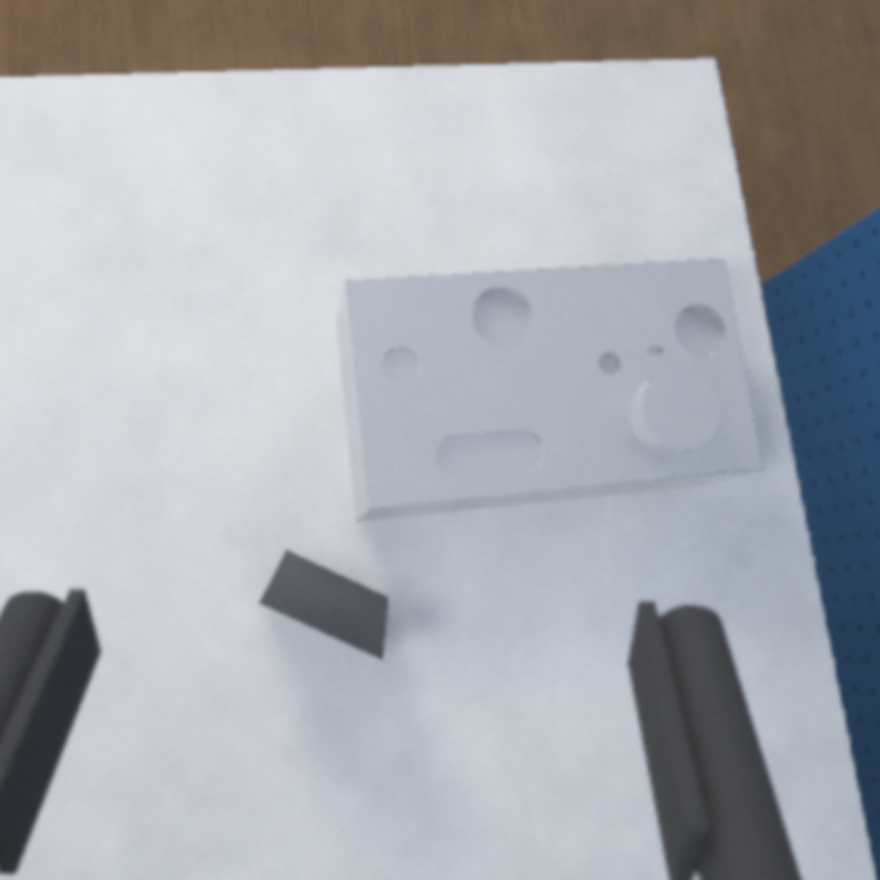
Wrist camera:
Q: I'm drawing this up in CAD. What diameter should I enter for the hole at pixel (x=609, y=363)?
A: 1.3 centimeters
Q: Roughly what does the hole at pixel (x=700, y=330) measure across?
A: 3.0 centimeters
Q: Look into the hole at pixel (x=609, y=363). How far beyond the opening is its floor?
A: 0.8 centimeters
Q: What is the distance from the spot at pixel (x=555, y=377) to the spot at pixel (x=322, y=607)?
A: 16.9 centimeters
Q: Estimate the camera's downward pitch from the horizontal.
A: 76 deg
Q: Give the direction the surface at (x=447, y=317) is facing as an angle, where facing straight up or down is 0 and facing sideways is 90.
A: 0 deg
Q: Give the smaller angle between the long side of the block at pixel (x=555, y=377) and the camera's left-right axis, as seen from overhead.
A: 7 deg
